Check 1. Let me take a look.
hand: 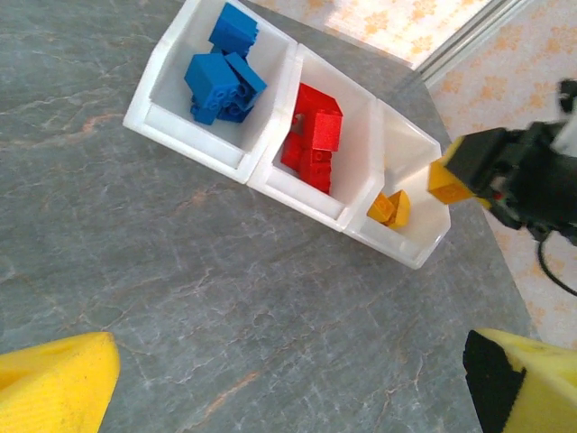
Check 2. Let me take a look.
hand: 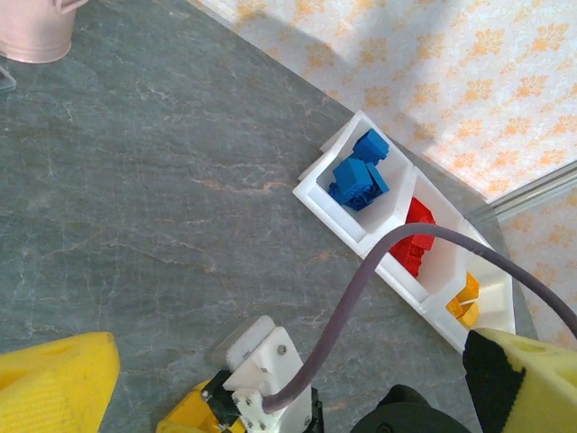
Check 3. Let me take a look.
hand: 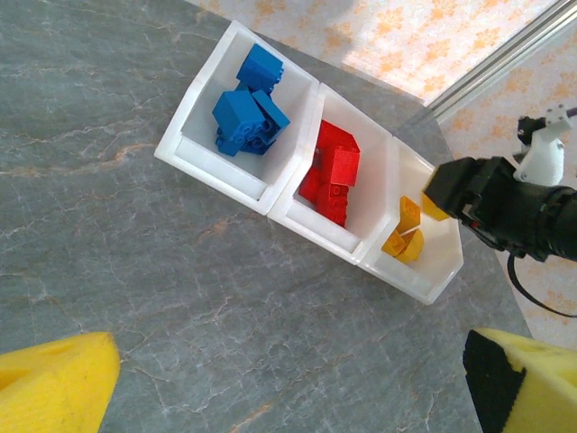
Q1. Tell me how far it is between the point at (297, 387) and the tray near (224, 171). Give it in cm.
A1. 21.0

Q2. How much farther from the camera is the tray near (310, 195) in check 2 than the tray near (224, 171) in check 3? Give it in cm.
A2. 10.0

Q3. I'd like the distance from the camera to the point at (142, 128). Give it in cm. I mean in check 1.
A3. 30.4

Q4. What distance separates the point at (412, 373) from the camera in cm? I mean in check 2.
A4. 44.8

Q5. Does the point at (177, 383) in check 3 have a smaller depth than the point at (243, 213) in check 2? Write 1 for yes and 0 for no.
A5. 1

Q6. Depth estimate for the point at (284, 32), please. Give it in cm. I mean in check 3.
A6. 59.4

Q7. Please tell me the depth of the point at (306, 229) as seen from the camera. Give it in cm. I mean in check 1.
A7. 40.0

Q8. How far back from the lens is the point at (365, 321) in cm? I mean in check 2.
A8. 44.2

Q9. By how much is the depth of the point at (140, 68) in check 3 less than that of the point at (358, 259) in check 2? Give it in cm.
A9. 10.1

